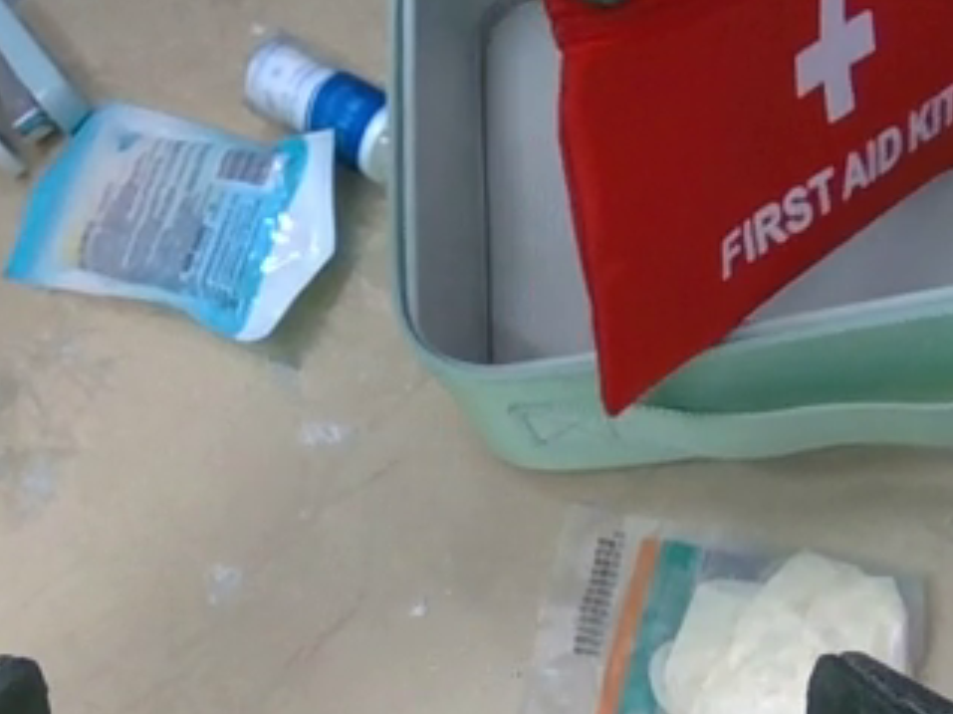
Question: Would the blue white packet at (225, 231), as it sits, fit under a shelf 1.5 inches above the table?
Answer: yes

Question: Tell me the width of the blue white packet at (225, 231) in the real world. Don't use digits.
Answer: three inches

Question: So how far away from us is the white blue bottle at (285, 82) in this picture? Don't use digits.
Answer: twenty-one inches

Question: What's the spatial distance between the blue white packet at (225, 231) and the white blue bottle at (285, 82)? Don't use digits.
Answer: three inches

